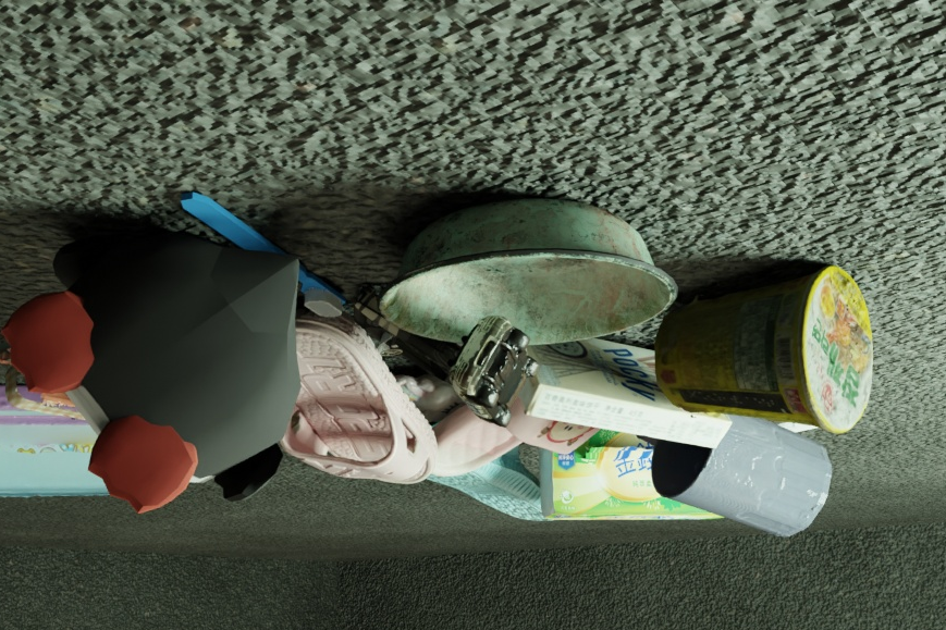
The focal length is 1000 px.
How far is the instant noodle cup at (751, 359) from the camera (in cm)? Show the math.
Edge pixels: (655, 350), (873, 350)
True span ≈ 13.6 cm
Span in pixels = 873 - 655 = 218 px
Depth = focal length * true span / span in pixels = 1000 * 13.6 / 218 = 62.4 cm
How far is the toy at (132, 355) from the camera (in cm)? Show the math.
Edge pixels: (3, 355), (296, 355)
True span ≈ 16.7 cm
Span in pixels = 296 - 3 = 293 px
Depth = focal length * true span / span in pixels = 1000 * 16.7 / 293 = 57.0 cm
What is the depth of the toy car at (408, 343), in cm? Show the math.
Edge pixels: (356, 293), (450, 369)
True span ≈ 7.6 cm
Span in pixels = sqrt((450 - 356)^2 + (369 - 293)^2) = 121 px
Depth = focal length * true span / span in pixels = 1000 * 7.6 / 121 = 62.8 cm
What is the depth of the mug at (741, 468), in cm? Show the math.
Edge pixels: (657, 441), (826, 500)
True span ≈ 13.8 cm
Span in pixels = sqrt((826 - 657)^2 + (500 - 441)^2) = 179 px
Depth = focal length * true span / span in pixels = 1000 * 13.8 / 179 = 77.1 cm
